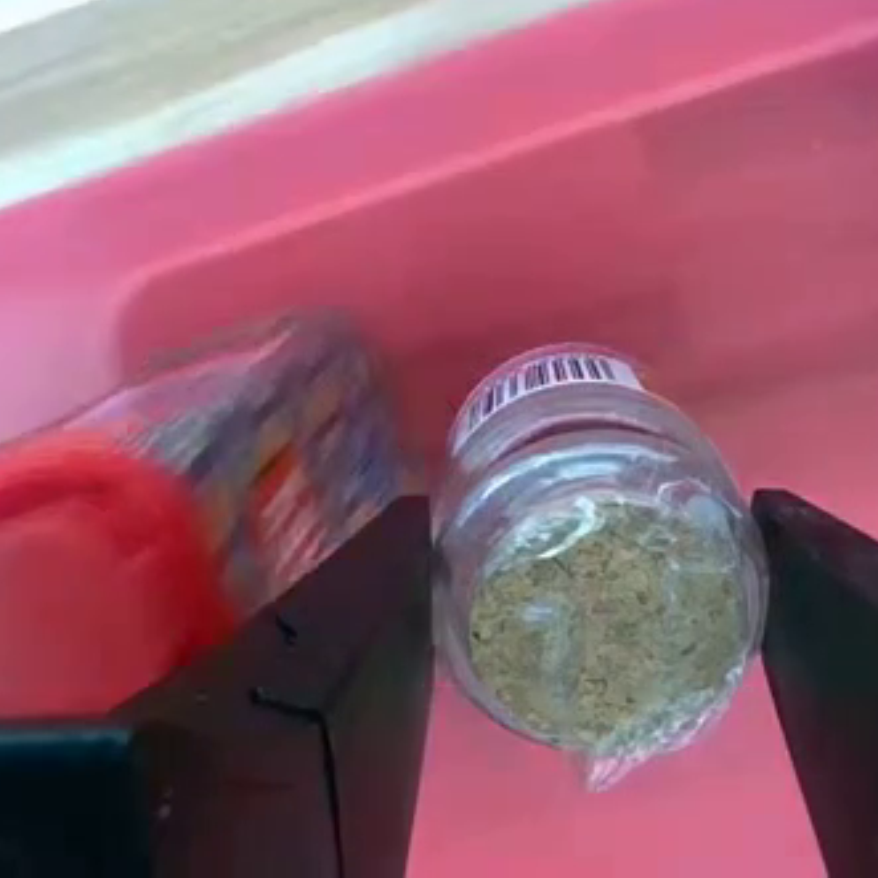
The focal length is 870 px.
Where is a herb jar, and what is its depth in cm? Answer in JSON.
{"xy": [598, 542], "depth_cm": 8.9}
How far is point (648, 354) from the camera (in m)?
0.155
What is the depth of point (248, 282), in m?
0.157
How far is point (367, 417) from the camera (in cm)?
15.0
